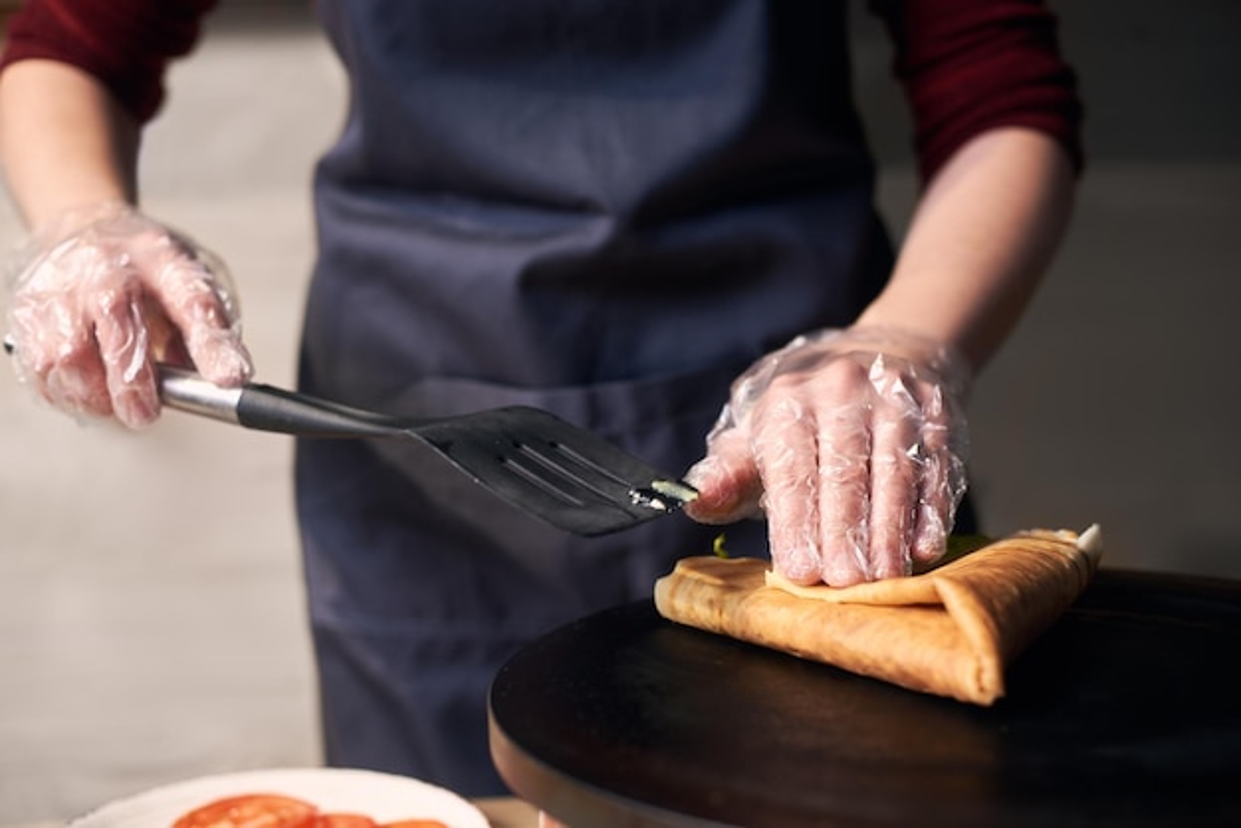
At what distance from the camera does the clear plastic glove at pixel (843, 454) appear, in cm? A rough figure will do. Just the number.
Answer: 108
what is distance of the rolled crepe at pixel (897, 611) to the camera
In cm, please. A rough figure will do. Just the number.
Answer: 99
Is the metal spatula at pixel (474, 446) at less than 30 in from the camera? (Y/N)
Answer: N
